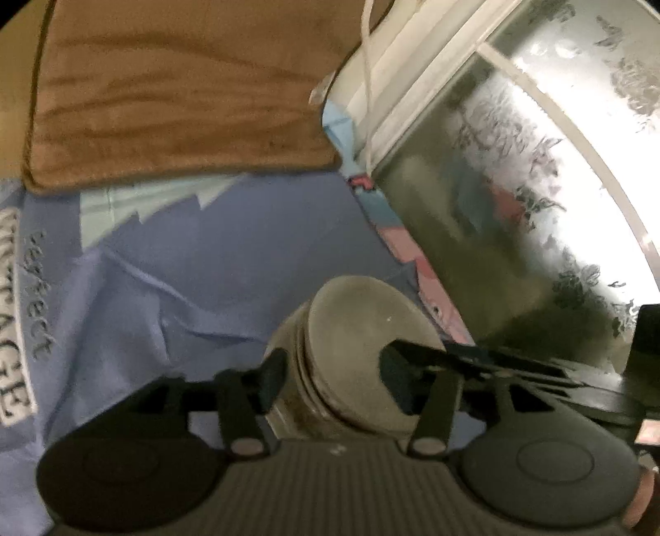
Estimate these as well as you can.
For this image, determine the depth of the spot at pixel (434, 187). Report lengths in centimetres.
Roughly 43.4 cm from the viewpoint.
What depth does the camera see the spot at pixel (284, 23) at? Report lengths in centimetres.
Its depth is about 22.3 cm.
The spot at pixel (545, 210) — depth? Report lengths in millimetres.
Around 314 mm.
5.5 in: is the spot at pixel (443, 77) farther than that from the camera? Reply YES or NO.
YES
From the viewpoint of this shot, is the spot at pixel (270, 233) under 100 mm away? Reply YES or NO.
NO
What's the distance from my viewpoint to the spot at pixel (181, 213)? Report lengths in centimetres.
It's 19.9 cm away.
